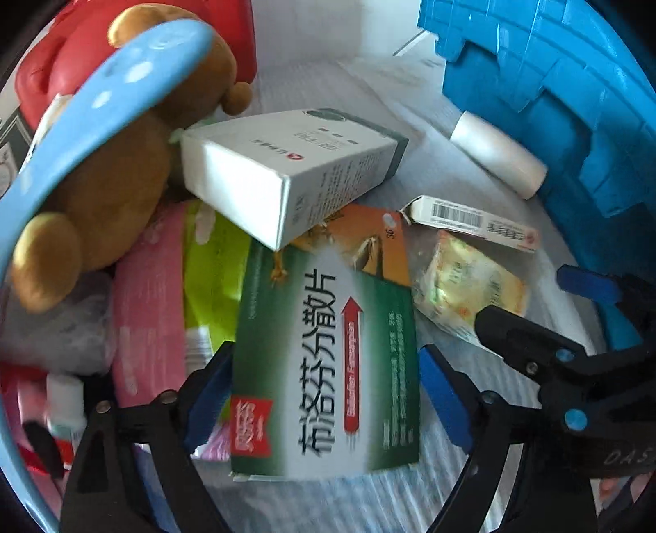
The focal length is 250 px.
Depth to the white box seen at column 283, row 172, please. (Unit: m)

Approximately 0.08 m

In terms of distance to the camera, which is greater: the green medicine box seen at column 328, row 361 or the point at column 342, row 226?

The point at column 342, row 226

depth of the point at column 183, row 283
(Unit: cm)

Approximately 13 cm

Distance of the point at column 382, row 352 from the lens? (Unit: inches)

Approximately 4 in

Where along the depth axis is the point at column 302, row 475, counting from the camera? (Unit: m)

Approximately 0.08 m

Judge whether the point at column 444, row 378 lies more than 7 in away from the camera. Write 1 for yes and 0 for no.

0

